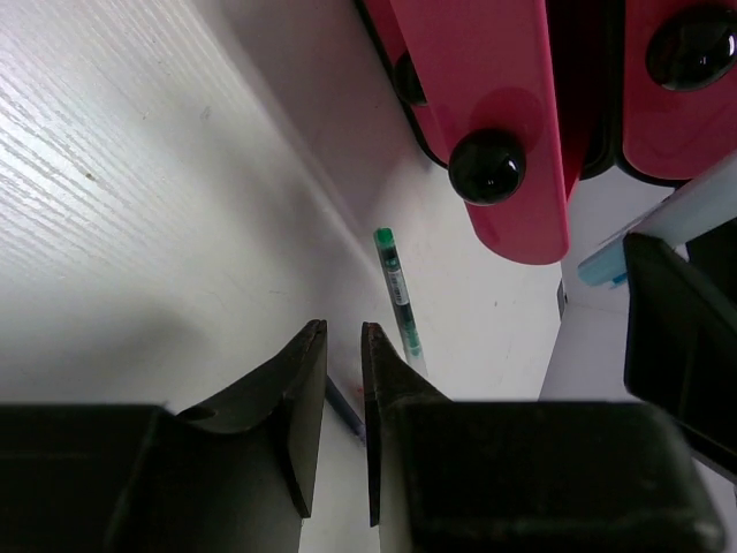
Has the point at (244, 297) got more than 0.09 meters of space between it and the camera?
Yes.

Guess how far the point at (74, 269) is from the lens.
0.149 meters.

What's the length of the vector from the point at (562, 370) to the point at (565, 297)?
0.152 meters.

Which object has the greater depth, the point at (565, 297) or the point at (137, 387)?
The point at (565, 297).

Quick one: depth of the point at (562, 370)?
0.866 meters.

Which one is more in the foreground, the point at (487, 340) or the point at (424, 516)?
The point at (424, 516).

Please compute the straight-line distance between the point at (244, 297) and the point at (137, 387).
0.059 meters.

